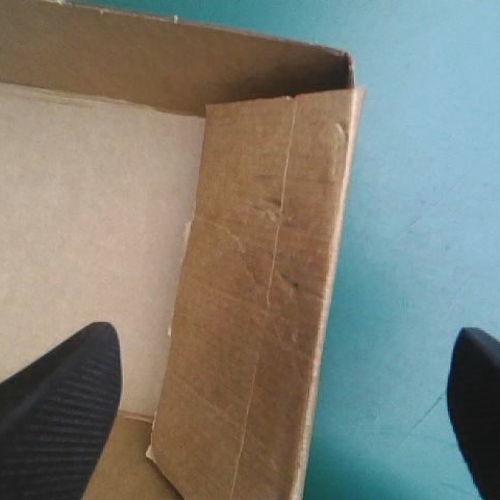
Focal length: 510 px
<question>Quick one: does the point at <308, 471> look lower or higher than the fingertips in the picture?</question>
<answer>In the picture, the point at <308, 471> appears lower than the fingertips.</answer>
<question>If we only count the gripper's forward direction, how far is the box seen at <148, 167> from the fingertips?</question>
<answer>That'd be 7.1 inches.</answer>
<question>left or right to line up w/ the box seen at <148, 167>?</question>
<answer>From what I can see, left.</answer>
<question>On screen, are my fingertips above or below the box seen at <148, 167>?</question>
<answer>The fingertips appear below the box seen at <148, 167> in the picture.</answer>
